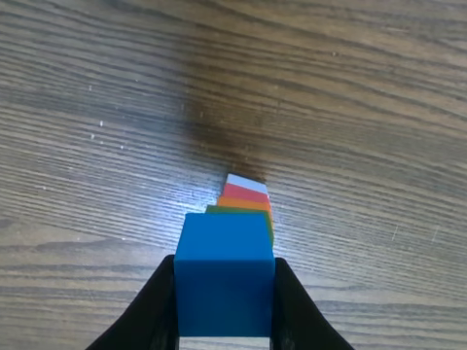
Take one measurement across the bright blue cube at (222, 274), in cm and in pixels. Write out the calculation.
Real size ≈ 2.7 cm
Opposite edges: (174, 274), (273, 274)
Size in the image = 273 - 174 = 99 px
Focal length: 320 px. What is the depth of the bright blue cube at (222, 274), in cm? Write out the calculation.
Distance = focal length · real size / size in the image = 320 · 2.7 / 99 = 8.7 cm
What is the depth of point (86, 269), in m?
0.231
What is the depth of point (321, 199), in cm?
21.1
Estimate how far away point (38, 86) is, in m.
0.204
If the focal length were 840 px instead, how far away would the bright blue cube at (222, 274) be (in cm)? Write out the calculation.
Distance = focal length · real size / size in the image = 840 · 2.7 / 99 = 22.9 cm
